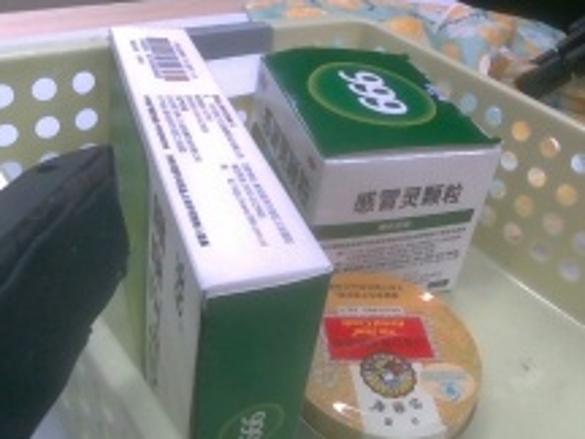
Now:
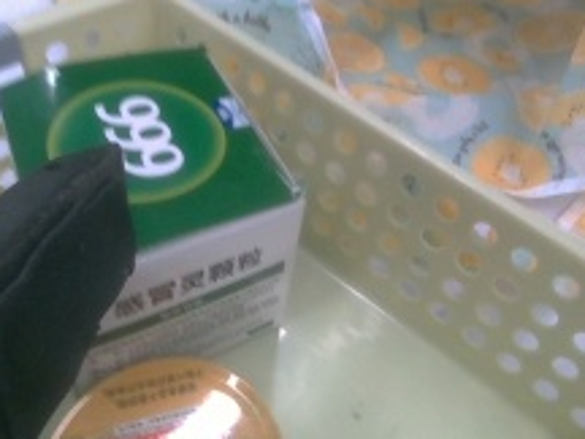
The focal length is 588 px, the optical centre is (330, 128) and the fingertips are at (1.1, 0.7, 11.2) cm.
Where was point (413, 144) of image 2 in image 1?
[582, 126]
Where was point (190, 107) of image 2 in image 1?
[405, 84]
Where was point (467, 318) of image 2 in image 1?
out of view
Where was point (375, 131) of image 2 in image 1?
[547, 117]
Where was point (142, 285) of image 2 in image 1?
[377, 184]
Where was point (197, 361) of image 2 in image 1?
[397, 281]
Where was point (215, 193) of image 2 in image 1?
[432, 130]
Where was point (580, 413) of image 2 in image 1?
out of view
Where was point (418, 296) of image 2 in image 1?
[579, 276]
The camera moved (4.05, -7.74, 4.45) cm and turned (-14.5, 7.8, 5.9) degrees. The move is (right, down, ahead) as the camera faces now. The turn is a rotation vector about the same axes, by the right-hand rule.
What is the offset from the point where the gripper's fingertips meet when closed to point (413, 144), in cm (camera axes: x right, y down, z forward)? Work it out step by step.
Same point in image 1: (582, 126)
Lens distortion: small
With the camera's turn undone = (582, 126) rotated by (14.5, -7.8, -5.9) degrees = (490, -44)
Disparity in y = -44 − 144 = -188 px
Pixels from centre = -44 − 128 = -172 px
Depth = (focal length × move down − pixels from centre × move ahead) ÷ disparity = (588 × (-7.74) − (-172) × 4.45) ÷ (-188) = (-4551.12 − (-765.4)) ÷ (-188) = -3785.72 ÷ (-188) = 20.1 cm
Right of the camera = (x − centre x) × depth ÷ focal length = (413 − 330) × 20.1 ÷ 588 = 2.8 cm
Down from the camera = (y − centre y) × depth ÷ focal length = (144 − 128) × 20.1 ÷ 588 = 0.5 cm
Offset = (right, down, depth) − fingertips = (2.8, 0.5, 20.1) − (1.1, 0.7, 11.2) = (1.7, -0.2, 8.9) cm
Between the fingers? no
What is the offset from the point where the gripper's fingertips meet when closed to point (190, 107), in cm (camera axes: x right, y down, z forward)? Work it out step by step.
Same point in image 1: (405, 84)
Lens distortion: small
With the camera's turn undone = (405, 84) rotated by (14.5, -7.8, -5.9) degrees = (313, -75)
Disparity in y = -75 − 107 = -182 px
Pixels from centre = -75 − 128 = -203 px
Depth = (focal length × move down − pixels from centre × move ahead) ÷ disparity = (588 × (-7.74) − (-203) × 4.45) ÷ (-182) = (-4551.12 − (-903.35)) ÷ (-182) = -3647.77 ÷ (-182) = 20.0 cm
Right of the camera = (x − centre x) × depth ÷ focal length = (190 − 330) × 20.0 ÷ 588 = -4.8 cm
Down from the camera = (y − centre y) × depth ÷ focal length = (107 − 128) × 20.0 ÷ 588 = -0.7 cm
Offset = (right, down, depth) − fingertips = (-4.8, -0.7, 20.0) − (1.1, 0.7, 11.2) = (-5.9, -1.4, 8.8) cm
Between the fingers? no
